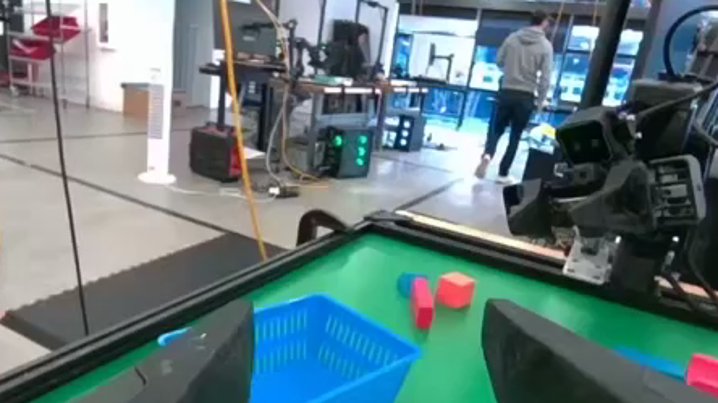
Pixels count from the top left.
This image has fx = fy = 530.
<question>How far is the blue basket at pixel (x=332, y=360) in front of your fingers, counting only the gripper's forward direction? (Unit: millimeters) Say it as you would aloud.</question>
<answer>Two hundred seventy-two millimetres</answer>
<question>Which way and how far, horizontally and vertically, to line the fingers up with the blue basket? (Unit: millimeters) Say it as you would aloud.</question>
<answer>One millimetre to the left and one hundred eighty-one millimetres down</answer>
